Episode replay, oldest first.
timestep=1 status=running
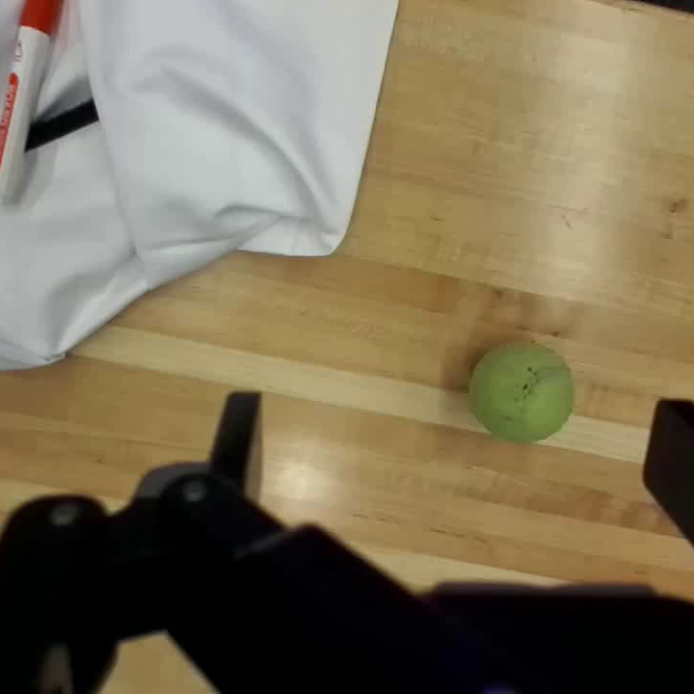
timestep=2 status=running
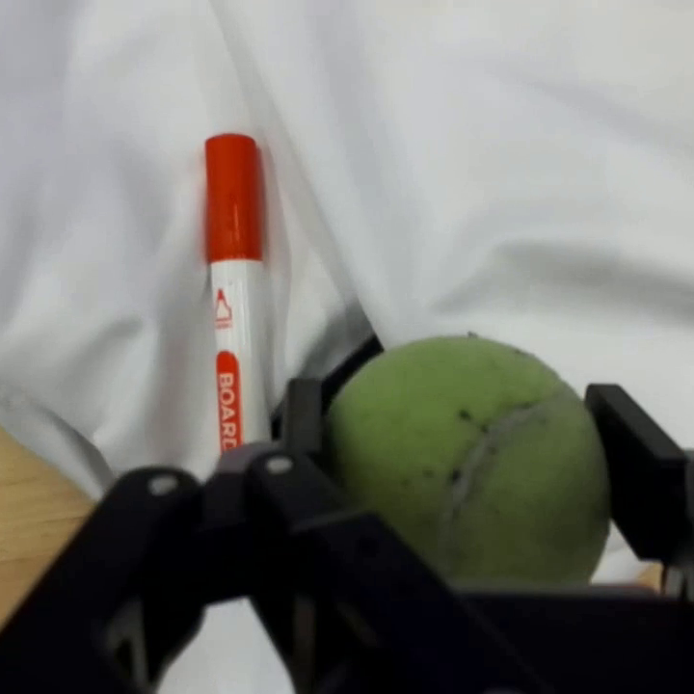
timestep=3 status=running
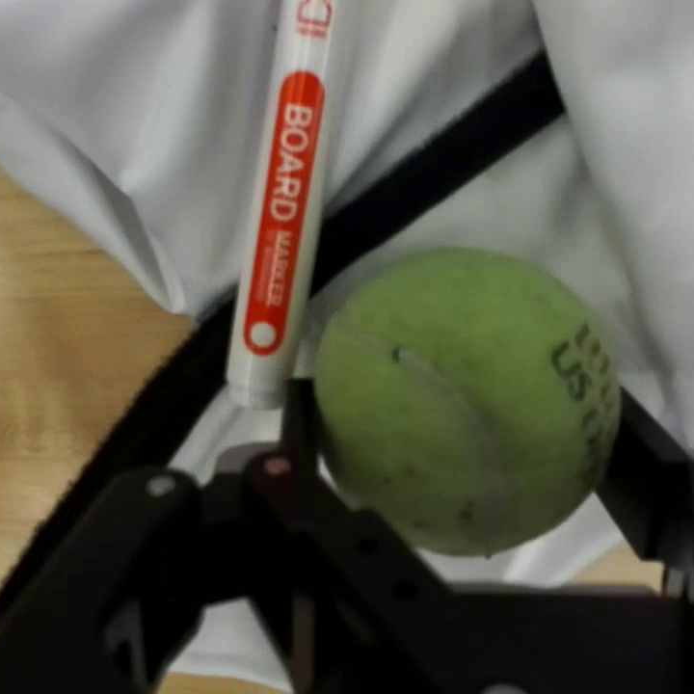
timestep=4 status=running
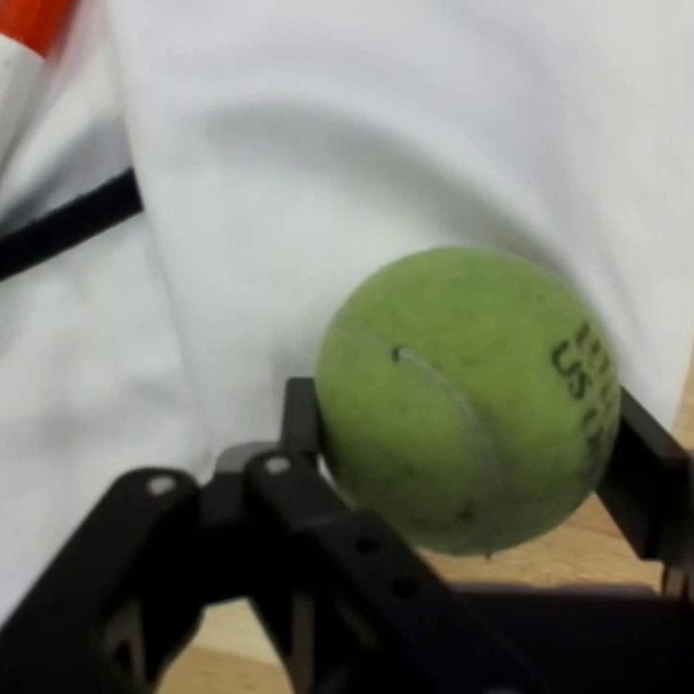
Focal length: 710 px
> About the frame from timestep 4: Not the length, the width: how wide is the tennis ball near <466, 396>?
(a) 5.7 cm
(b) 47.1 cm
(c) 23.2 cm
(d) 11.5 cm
a
